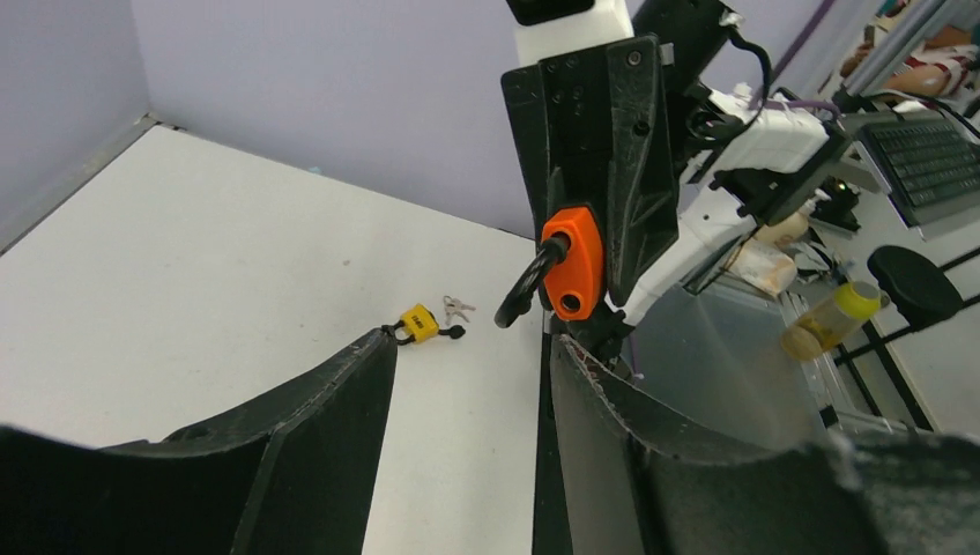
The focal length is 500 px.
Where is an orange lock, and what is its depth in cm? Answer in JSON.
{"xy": [573, 280], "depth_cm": 20.0}
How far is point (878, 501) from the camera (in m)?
0.030
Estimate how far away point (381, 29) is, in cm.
74.0
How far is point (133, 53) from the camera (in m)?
0.782
